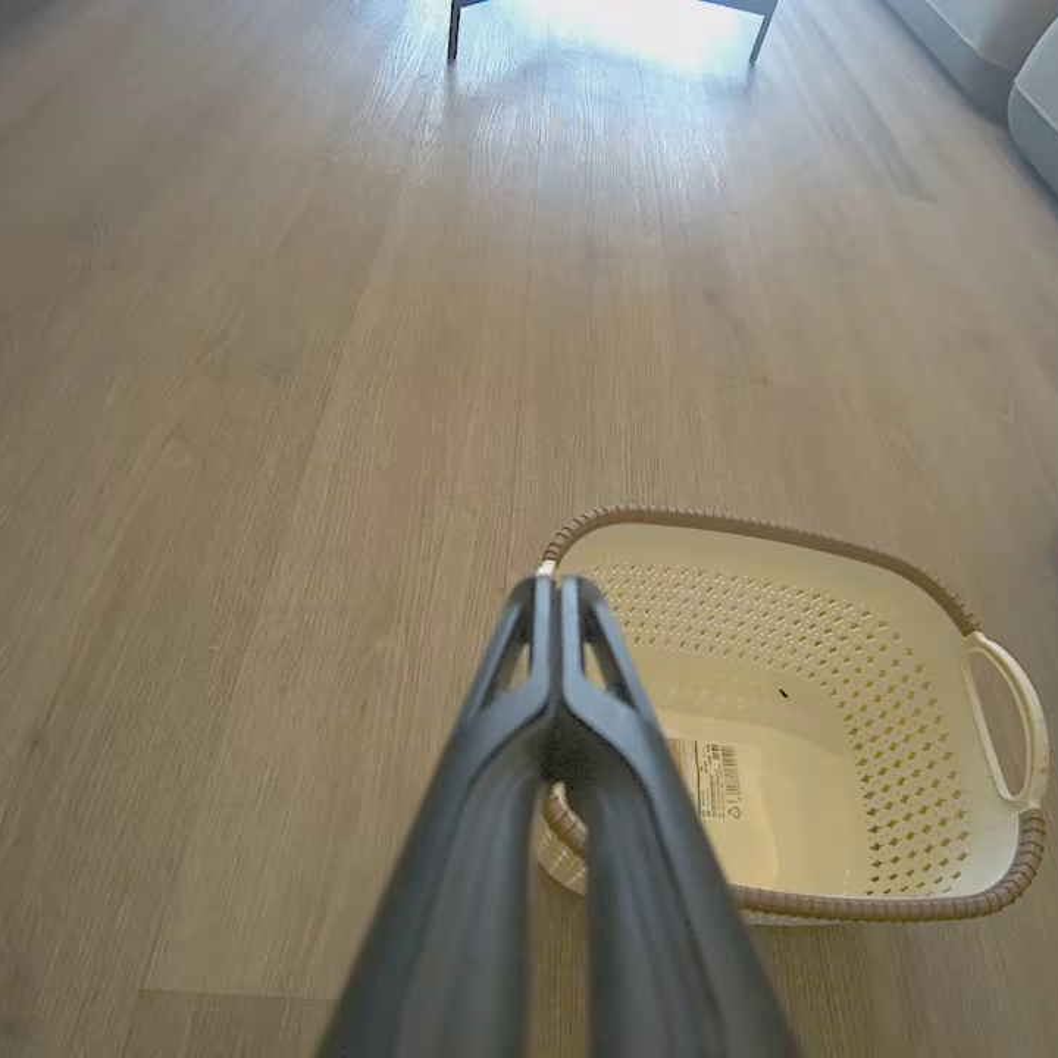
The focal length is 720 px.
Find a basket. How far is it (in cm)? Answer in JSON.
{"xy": [810, 648], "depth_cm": 56.4}
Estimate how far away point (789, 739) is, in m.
0.563
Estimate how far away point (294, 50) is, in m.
1.169
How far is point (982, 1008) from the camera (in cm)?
47.2
